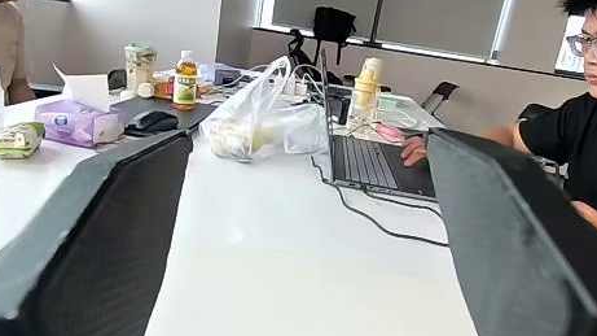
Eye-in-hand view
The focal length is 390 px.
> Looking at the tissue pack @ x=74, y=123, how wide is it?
80mm
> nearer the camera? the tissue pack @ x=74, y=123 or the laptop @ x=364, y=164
the tissue pack
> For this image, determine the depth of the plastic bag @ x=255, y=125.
779mm
